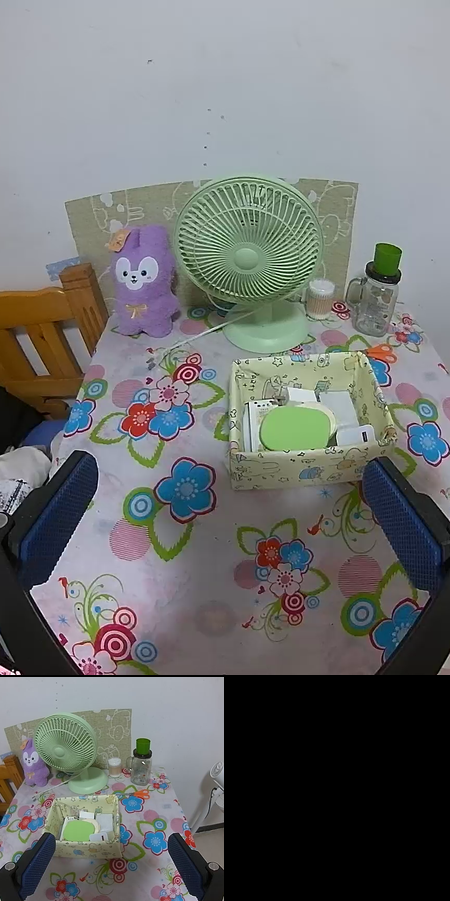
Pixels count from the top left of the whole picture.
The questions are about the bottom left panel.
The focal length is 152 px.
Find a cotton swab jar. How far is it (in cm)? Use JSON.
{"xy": [114, 767], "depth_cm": 64.2}
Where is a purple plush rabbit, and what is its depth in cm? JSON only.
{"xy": [33, 764], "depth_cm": 59.8}
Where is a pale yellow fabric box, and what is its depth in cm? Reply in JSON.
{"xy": [87, 849], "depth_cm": 35.2}
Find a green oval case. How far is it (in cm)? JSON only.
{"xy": [78, 831], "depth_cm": 41.7}
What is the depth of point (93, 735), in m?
0.42
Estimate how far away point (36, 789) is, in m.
0.65
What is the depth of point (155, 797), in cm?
57.2
